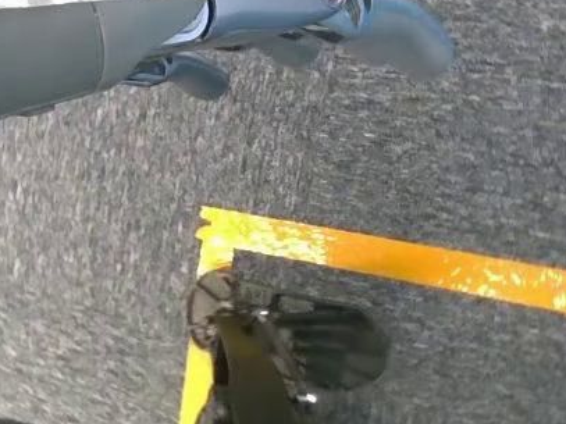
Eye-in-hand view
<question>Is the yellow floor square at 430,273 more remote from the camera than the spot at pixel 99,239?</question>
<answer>no</answer>
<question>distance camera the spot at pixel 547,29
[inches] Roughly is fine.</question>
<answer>18 in</answer>
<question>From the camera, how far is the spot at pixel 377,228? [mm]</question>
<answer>487 mm</answer>
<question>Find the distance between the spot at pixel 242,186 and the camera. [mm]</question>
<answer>530 mm</answer>
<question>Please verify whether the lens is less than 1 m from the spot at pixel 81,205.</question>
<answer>yes</answer>
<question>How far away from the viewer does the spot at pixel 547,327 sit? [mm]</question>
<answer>439 mm</answer>
